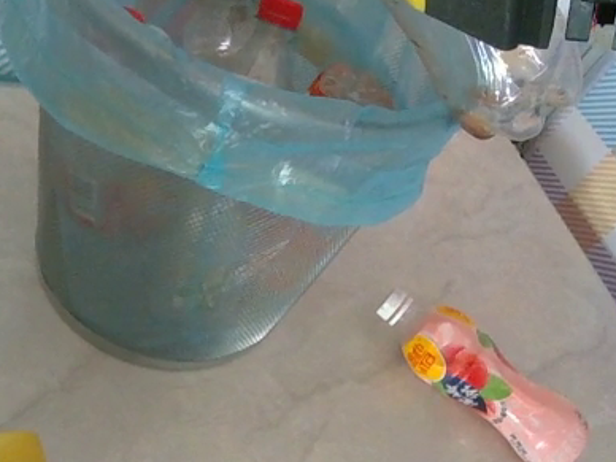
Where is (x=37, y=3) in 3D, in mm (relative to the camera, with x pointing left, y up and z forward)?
(113, 94, 261)

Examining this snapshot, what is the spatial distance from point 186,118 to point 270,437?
0.978 feet

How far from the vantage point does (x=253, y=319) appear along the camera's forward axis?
0.44 metres

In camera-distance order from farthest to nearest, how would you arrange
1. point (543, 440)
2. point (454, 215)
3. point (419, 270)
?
point (454, 215), point (419, 270), point (543, 440)

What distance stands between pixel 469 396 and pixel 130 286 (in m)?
0.30

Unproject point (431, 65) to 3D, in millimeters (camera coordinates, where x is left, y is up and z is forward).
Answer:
(-59, 80, 298)

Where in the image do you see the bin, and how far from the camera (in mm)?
(172, 251), 359 mm

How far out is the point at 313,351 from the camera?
535 millimetres

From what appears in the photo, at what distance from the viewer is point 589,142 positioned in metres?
0.87

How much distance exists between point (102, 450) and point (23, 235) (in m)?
0.18

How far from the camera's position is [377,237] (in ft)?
2.15

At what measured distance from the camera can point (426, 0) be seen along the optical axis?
22.2 centimetres

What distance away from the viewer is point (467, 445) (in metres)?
0.54

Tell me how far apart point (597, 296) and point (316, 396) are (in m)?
0.42

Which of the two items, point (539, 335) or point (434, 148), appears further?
point (539, 335)

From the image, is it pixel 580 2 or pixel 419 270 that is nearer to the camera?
pixel 580 2

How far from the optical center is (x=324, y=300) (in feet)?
1.89

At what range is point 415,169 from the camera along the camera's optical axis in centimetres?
31.4
